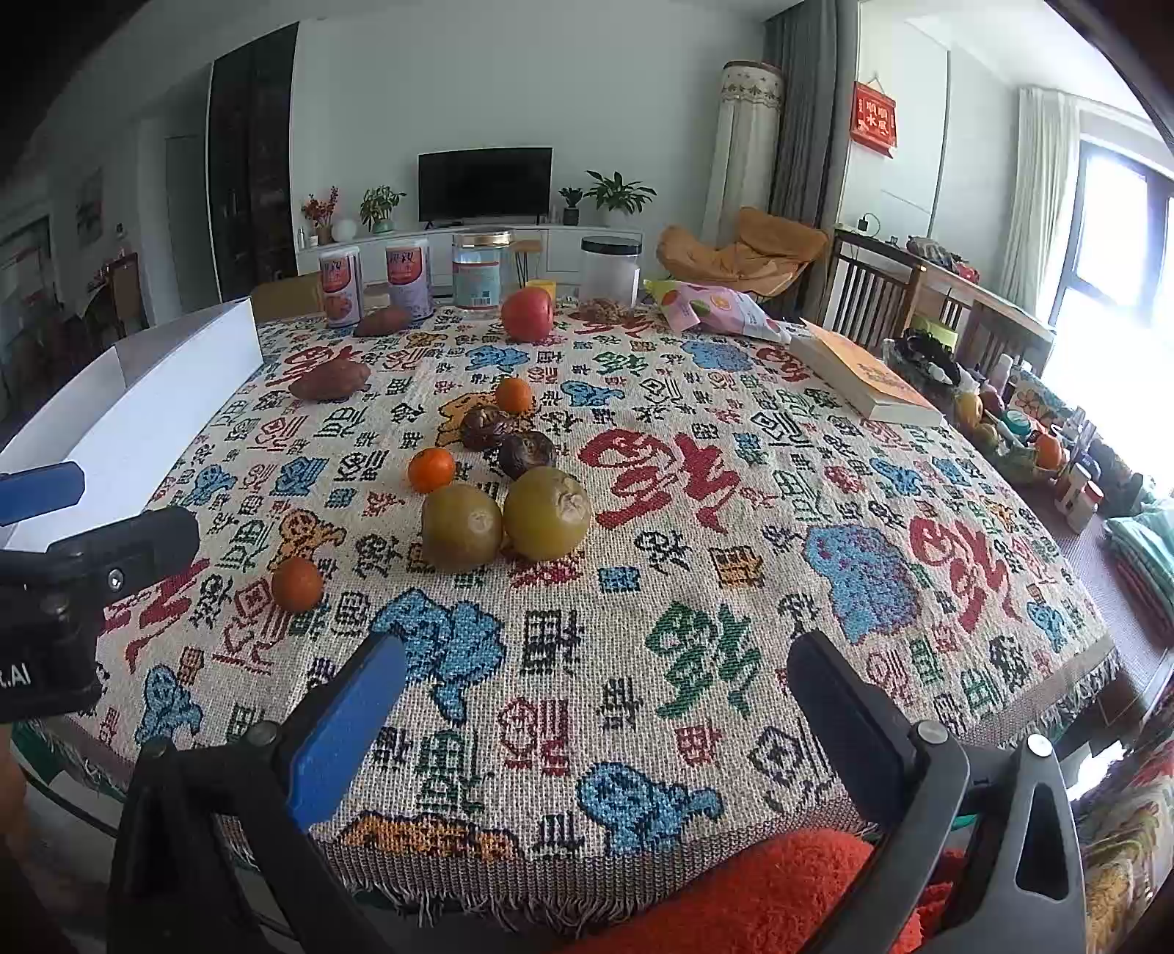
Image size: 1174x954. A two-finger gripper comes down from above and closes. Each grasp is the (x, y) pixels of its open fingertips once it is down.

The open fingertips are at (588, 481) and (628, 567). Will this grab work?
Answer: No

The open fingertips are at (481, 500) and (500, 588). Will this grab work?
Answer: Yes

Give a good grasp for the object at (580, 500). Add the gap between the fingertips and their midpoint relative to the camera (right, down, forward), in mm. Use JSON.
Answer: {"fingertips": [[497, 494], [516, 587]], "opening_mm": 75, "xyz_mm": [-50, 17, 252]}

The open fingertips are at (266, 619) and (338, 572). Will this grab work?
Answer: Yes

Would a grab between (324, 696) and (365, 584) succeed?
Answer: No

